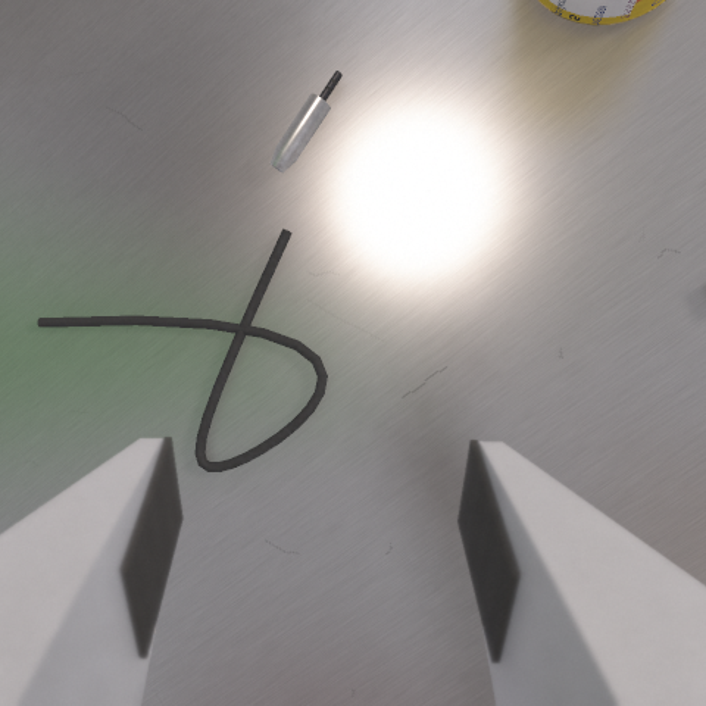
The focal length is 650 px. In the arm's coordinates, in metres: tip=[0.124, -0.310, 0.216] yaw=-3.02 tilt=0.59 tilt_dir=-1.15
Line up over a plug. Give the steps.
Plug: at (303, 127)
Where the gripper would land: (399, 411)
Offset right in the image ≈ -0.040 m
Offset up in the image ≈ 0.118 m
Image right, in the arm's axes = (cos(yaw), sin(yaw)) = (cos(-3.02), sin(-3.02)) = (-0.993, -0.121)
Image up, in the arm's axes = (-sin(yaw), cos(yaw)) = (0.121, -0.993)
Move = offset right × image right + offset up × image up = -0.040 × (-0.993, -0.121) + 0.118 × (0.121, -0.993) = (0.054, -0.112) m
New position = tip + move = (0.124, -0.310) + (0.054, -0.112) = (0.178, -0.422) m
Length of the move = √(0.054² + (-0.112)²) = 0.124 m
Already lined up (within 0.02 m)? 0.124 ≥ 0.02, so no
